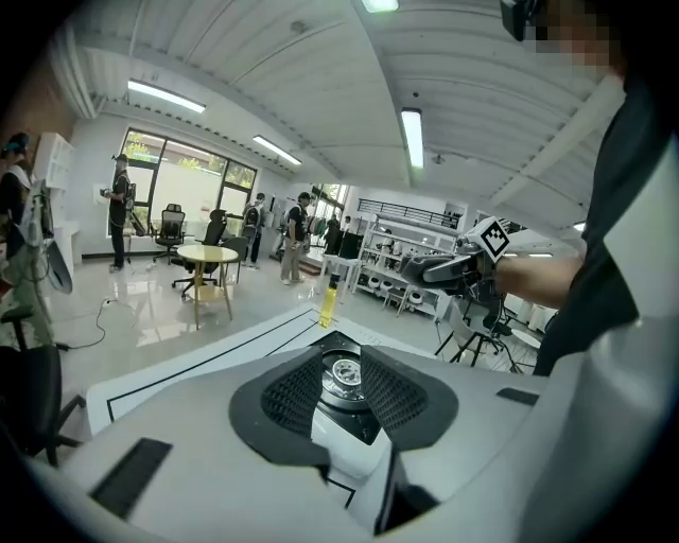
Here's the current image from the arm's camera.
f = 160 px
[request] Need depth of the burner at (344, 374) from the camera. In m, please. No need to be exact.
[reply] 0.3
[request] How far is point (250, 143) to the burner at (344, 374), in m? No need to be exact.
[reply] 5.1
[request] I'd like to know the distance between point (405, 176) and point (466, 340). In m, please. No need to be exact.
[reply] 3.4
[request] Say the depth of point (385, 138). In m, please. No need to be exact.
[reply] 2.3
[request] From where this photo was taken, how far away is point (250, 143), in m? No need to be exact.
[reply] 3.2
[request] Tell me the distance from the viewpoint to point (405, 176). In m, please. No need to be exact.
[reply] 3.2
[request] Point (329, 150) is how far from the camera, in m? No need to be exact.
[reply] 3.2
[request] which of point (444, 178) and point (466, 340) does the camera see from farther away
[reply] point (444, 178)
